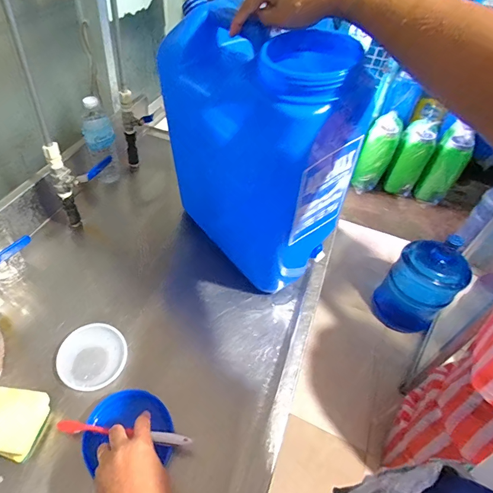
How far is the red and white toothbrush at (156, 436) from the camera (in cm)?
47.9
